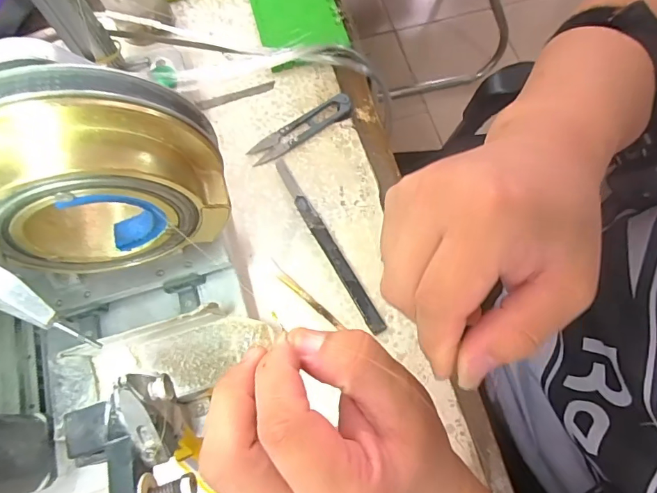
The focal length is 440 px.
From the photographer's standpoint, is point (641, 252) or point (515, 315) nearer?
point (515, 315)

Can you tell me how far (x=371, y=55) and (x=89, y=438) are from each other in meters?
1.21

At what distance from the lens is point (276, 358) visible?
0.574 feet

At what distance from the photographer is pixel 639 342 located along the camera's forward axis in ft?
0.84

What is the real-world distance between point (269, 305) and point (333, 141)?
155mm

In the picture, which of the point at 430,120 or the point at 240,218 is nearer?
the point at 240,218

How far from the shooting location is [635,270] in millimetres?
278

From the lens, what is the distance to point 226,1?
453 millimetres

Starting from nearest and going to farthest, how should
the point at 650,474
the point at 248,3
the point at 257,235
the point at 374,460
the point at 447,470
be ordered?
the point at 374,460 → the point at 447,470 → the point at 650,474 → the point at 257,235 → the point at 248,3

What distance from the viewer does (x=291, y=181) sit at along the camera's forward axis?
37.6 cm

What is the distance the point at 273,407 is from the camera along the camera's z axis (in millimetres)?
161

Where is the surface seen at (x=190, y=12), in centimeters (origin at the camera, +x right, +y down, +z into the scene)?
(-14.1, -23.9, 45.0)

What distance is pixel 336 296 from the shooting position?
34.2 centimetres

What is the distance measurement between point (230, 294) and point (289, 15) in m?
0.28

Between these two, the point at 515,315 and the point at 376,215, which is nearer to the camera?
the point at 515,315

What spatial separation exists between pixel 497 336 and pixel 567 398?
163mm

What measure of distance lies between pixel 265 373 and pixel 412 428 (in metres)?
0.07

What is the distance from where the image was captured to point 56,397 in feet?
0.90

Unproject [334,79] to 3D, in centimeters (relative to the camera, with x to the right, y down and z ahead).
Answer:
(0.6, -15.9, 41.7)

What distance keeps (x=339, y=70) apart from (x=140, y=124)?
26.8 cm

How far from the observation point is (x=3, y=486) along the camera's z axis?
21.8 centimetres

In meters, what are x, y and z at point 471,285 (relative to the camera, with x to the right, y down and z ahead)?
(0.054, 0.015, 0.167)

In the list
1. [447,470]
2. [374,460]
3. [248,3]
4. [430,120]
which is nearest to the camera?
[374,460]
